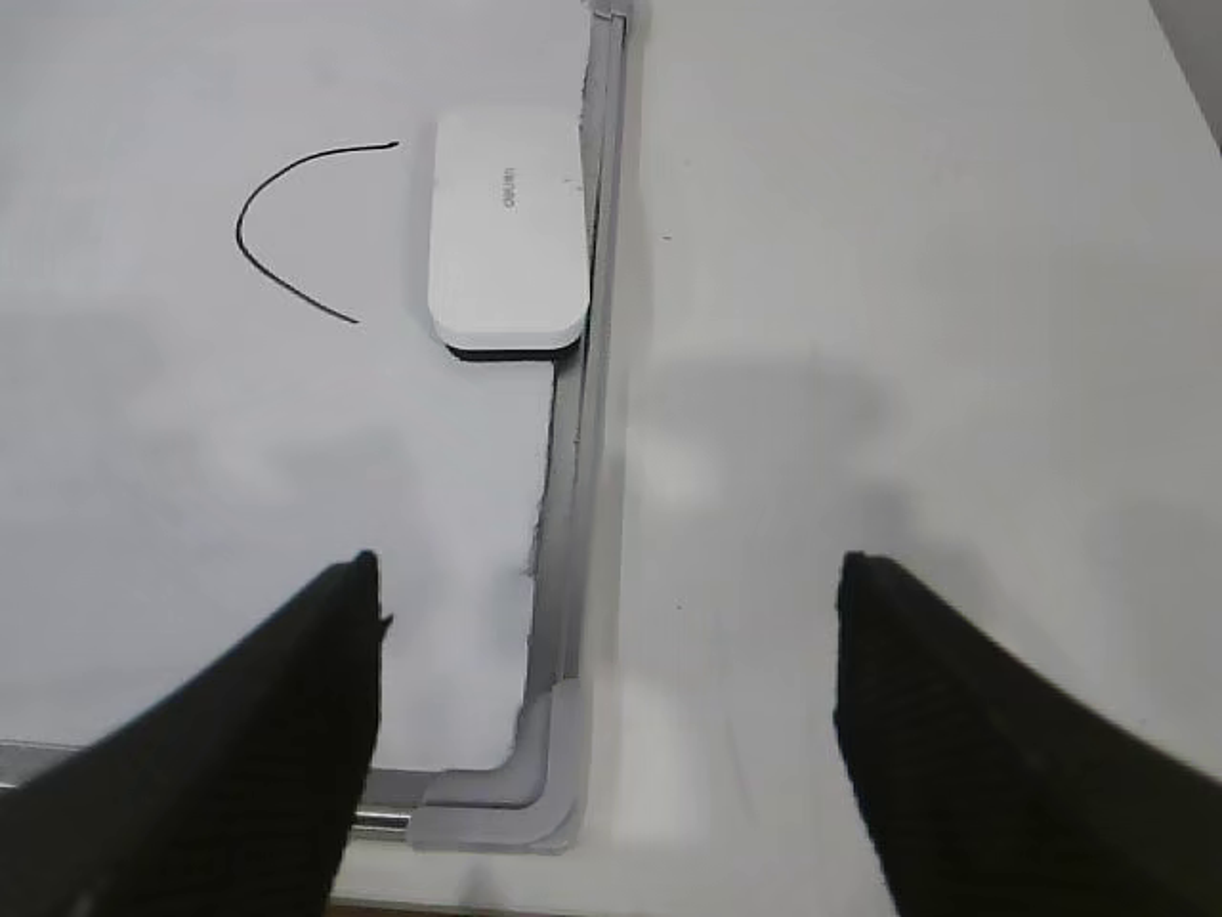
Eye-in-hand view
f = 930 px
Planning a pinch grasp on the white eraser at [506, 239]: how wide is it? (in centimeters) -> Just about 6 cm.
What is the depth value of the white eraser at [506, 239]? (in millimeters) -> The depth is 369 mm.
